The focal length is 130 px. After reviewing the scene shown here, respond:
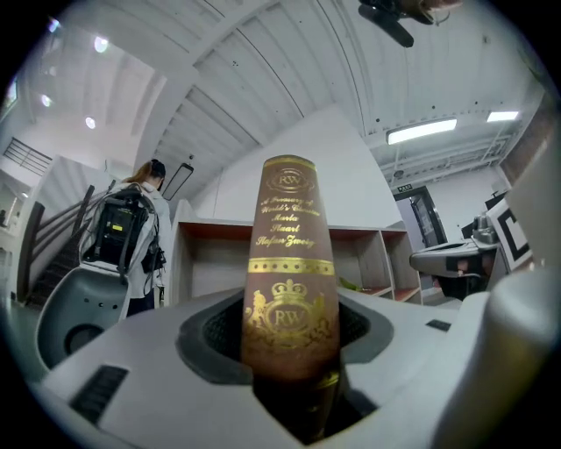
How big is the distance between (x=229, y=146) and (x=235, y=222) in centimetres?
196.6

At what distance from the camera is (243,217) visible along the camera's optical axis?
4.574 feet

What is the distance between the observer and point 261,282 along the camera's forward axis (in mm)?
71

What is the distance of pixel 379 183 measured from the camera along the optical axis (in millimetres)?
741

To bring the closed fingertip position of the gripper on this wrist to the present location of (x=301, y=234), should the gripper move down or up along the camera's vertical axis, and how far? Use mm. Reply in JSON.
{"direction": "up", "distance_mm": 46}

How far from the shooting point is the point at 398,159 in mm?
1695

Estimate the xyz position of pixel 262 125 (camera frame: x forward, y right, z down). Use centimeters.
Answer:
(146.6, -26.6, -124.7)

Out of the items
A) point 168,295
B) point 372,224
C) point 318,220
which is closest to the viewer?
point 318,220

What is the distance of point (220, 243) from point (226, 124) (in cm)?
179.3

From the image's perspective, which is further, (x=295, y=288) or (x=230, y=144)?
(x=230, y=144)

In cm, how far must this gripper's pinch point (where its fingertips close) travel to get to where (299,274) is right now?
4.3

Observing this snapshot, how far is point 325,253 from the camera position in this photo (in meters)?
0.087

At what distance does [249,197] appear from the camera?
4.727 ft

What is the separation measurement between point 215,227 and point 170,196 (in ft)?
8.733

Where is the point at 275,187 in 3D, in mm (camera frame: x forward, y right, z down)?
(101, -6, -28)

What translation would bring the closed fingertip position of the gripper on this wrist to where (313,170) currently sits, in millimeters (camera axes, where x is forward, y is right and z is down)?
(4, 19, -101)

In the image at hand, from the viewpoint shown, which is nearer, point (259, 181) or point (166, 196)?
point (259, 181)

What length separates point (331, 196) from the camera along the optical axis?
0.909 meters

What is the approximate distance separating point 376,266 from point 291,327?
1.632 ft

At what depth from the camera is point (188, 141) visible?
1.511 meters

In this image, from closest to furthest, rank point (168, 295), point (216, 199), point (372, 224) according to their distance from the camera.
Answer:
1. point (168, 295)
2. point (372, 224)
3. point (216, 199)

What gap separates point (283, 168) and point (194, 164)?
8.324 ft

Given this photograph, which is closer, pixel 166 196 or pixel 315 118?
pixel 315 118

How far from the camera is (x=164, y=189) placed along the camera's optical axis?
7.454 ft

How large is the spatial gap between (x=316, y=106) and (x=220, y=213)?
184.0cm

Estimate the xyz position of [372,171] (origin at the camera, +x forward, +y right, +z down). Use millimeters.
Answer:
(786, 620, -357)

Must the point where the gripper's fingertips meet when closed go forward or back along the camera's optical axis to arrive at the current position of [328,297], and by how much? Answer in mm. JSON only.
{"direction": "back", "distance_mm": 34}
